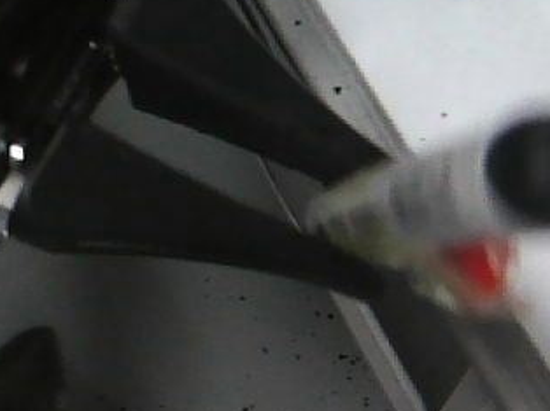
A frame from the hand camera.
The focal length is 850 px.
**Let me know the depth of the spot at pixel (300, 21).**
Approximately 31.7 centimeters.

**For this photo, is the spot at pixel (514, 46) or the spot at pixel (330, 399) closer to the camera?**
The spot at pixel (514, 46) is closest.

**Give the 3D distance separating the spot at pixel (330, 399) and the spot at pixel (514, 46).**
Around 90.5 centimeters, point to point.

